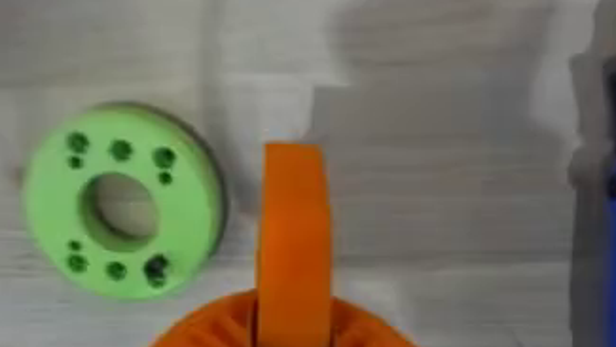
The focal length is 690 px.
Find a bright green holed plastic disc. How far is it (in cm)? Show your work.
Location: (124, 139)
Endpoints: (25, 202), (222, 202)
Size in the image = 222 - 25 = 197 px
Physical size: about 9.1 cm
Distance from the camera = focal length * physical size / size in the image = 690 * 9.1 / 197 = 31.9 cm
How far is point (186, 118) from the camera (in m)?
0.312
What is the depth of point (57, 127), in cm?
30.0
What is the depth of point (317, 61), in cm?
29.6
